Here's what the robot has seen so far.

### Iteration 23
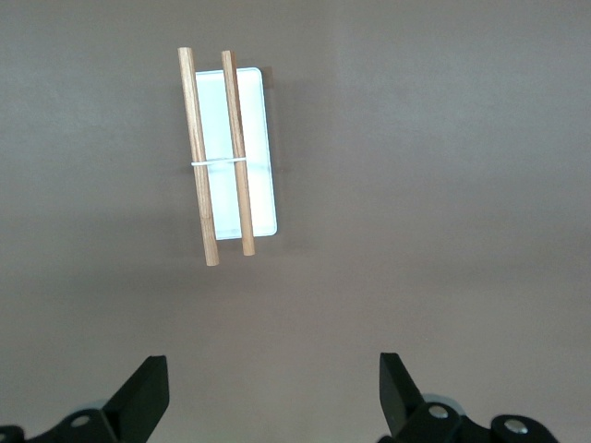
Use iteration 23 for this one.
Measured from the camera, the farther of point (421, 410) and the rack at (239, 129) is the rack at (239, 129).
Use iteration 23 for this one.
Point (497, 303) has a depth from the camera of 577 mm.

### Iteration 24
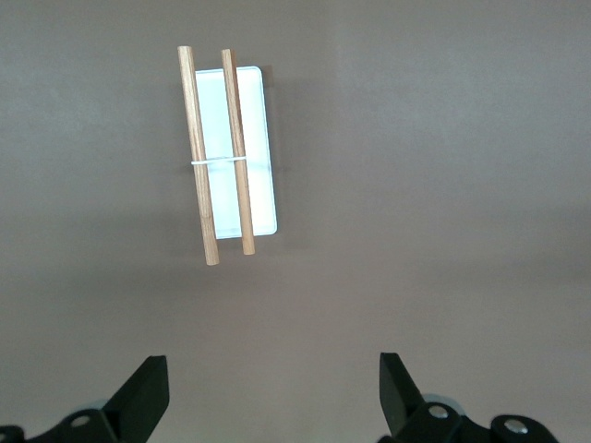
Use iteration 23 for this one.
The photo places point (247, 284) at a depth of 561 mm.
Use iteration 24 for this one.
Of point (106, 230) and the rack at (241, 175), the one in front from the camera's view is the rack at (241, 175).

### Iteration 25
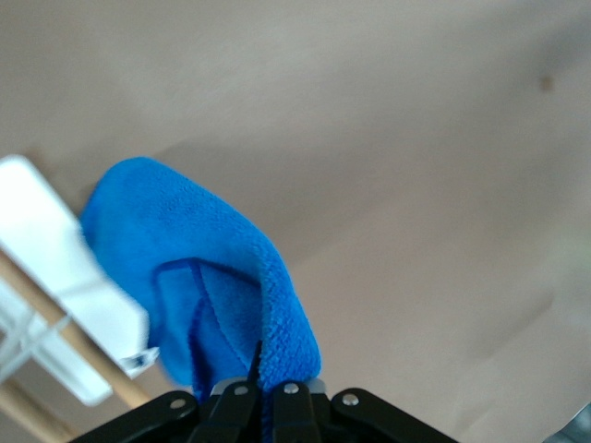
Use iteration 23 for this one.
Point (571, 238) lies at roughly 558 mm from the camera.
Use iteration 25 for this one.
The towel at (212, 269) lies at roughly 173 mm from the camera.
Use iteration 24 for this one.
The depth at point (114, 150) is 513 mm.
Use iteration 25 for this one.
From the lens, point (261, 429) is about 117 mm away.
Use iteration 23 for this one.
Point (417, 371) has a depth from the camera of 599 mm.
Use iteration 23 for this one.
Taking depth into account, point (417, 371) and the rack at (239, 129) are 484 mm apart.
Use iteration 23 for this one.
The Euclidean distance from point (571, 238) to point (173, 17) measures 675 mm.
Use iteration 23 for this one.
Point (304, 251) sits 552 mm from the camera.
